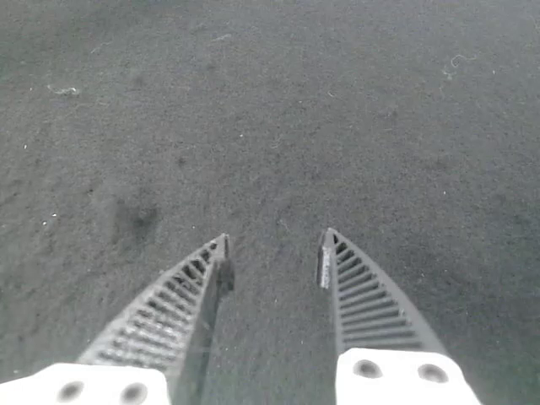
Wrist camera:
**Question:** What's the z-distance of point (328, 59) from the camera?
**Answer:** roughly 27.4 cm

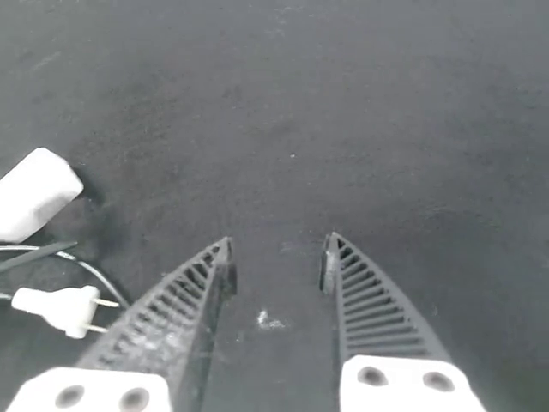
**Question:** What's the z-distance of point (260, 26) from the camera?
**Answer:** roughly 26.0 cm

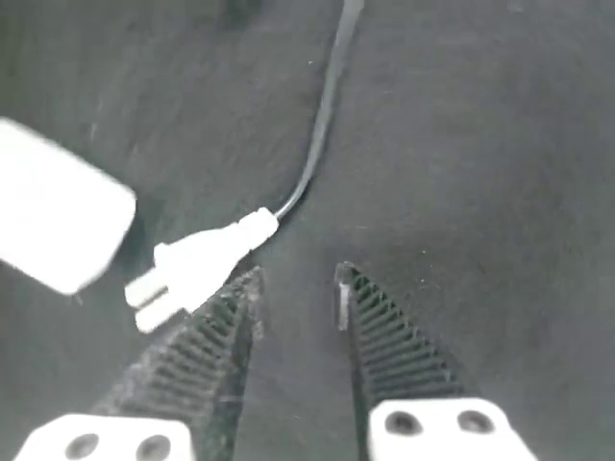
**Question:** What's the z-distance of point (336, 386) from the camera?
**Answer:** roughly 16.7 cm

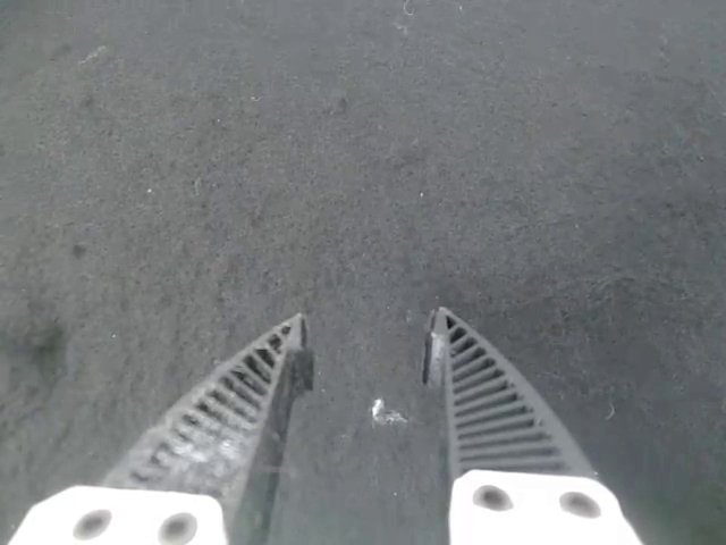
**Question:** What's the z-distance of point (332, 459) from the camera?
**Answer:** roughly 17.9 cm

